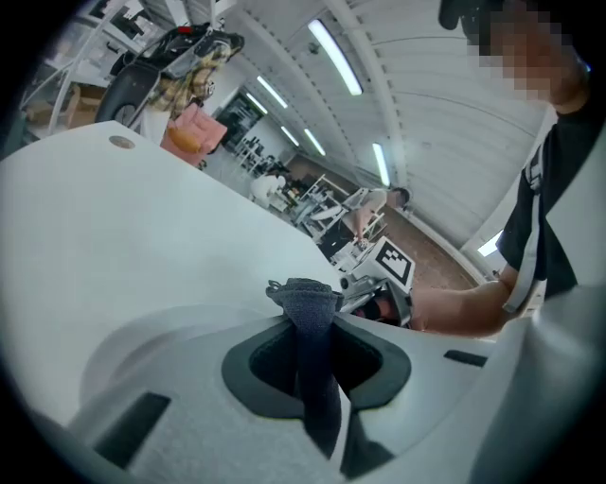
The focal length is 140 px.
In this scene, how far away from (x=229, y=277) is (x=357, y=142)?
15.205 feet

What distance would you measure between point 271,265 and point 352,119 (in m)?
4.05

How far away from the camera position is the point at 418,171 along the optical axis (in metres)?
2.45

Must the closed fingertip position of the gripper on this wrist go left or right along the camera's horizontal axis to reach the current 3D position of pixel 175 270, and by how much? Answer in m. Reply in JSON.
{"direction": "left", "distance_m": 0.150}

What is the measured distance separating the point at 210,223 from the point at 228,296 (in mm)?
135

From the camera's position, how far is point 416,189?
3.01 metres

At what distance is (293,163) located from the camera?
5.75 meters

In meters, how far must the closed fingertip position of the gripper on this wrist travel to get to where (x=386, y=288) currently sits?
0.10

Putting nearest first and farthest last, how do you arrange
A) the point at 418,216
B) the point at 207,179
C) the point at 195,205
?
the point at 195,205 → the point at 207,179 → the point at 418,216

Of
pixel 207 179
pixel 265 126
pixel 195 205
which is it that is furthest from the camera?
pixel 265 126

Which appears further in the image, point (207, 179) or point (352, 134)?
point (352, 134)

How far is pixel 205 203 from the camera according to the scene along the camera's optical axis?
0.24m

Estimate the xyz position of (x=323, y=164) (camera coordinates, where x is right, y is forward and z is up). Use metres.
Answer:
(0.605, 5.315, 3.104)

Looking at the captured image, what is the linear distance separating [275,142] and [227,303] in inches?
257.79

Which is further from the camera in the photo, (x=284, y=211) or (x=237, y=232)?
(x=284, y=211)

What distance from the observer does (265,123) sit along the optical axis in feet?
15.52

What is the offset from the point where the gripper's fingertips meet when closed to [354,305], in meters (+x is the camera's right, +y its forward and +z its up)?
(0.045, 0.041, -0.020)

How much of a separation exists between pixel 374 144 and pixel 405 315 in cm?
329.7

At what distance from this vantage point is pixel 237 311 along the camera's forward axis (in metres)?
0.15

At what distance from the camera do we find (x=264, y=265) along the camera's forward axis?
0.27 metres

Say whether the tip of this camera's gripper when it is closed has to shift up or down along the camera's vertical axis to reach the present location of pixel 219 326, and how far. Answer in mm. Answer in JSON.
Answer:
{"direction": "down", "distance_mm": 35}

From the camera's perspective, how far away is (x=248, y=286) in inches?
7.66

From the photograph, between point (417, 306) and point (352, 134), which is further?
point (352, 134)

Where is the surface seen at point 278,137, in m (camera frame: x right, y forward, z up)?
(-1.201, 5.056, 4.258)

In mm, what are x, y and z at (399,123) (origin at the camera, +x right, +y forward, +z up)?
(1594, 1835, 2078)

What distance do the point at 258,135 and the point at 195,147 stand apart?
4.99 metres

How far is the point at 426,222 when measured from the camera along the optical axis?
3299mm
